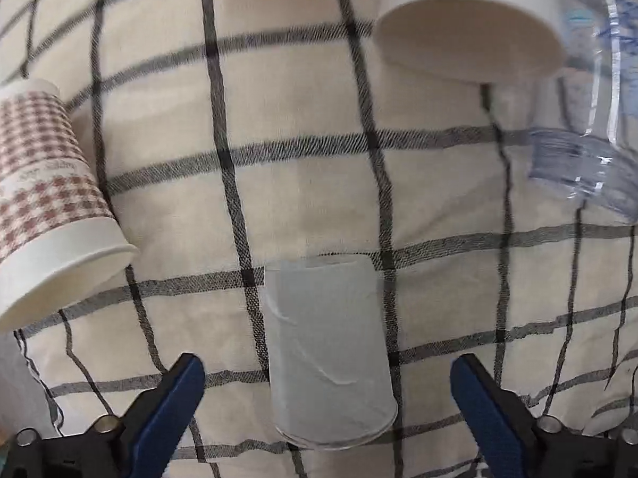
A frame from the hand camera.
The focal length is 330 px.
the small translucent cup seen at (329, 353) measured width:
3.9 cm
distance camera to the white cup seen at (469, 9):
6.1 cm
the checked cloth seen at (438, 236) to the white cup seen at (469, 9) straight line:
9.3 cm
